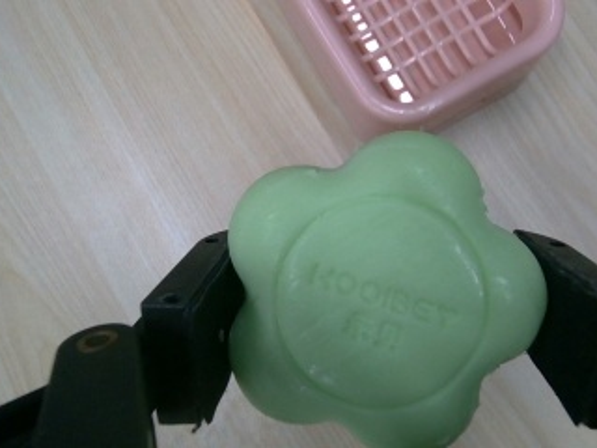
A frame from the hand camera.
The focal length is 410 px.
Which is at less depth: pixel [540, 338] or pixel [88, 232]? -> pixel [540, 338]
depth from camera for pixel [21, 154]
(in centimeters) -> 18.9
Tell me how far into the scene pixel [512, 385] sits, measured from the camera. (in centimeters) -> 16.0
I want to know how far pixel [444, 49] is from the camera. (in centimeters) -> 16.2
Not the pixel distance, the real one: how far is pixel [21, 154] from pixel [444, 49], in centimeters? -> 18.8
